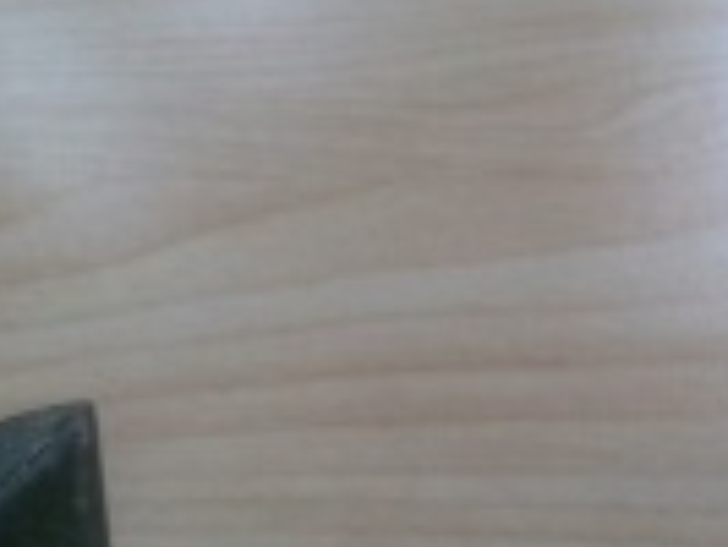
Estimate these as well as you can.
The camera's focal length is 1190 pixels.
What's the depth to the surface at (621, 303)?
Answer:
6.8 inches
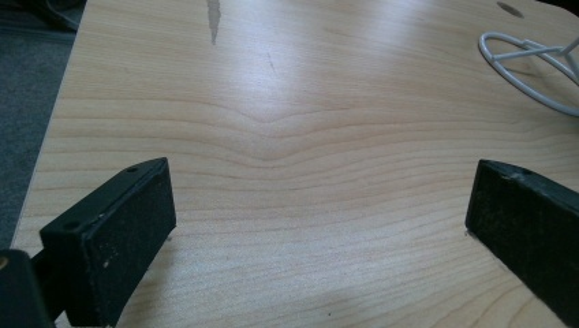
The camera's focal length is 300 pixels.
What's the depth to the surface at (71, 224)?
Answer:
2.2 inches
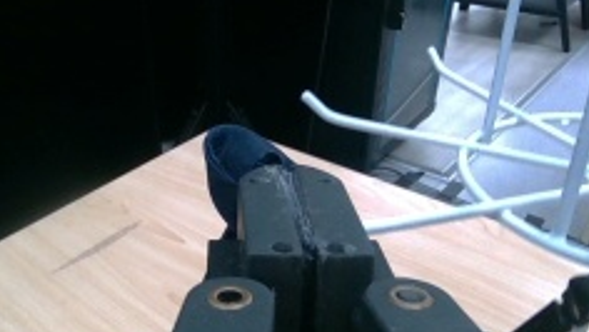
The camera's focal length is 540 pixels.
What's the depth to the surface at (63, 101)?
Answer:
47.6 inches
